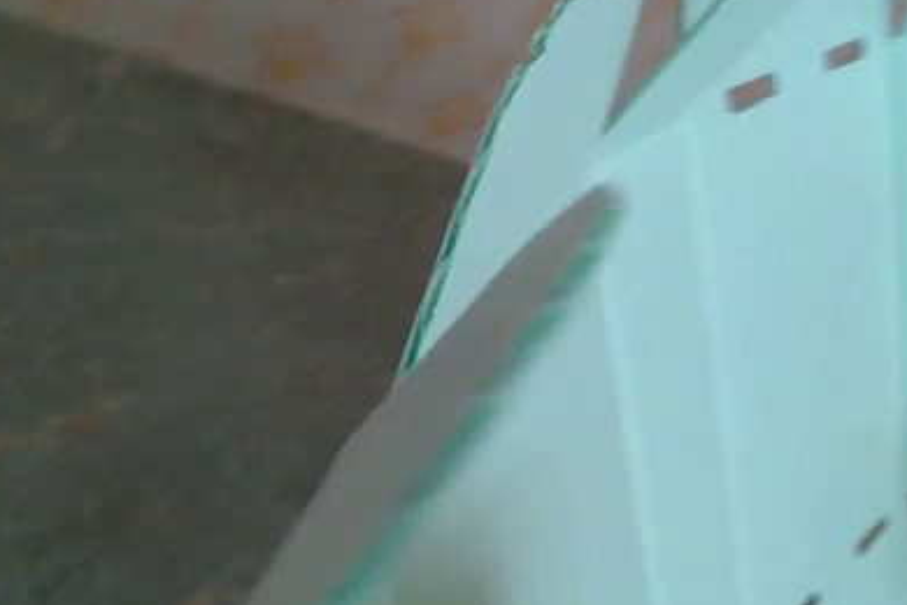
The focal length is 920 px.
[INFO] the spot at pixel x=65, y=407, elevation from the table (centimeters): 0.0
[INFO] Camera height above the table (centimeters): 37.1
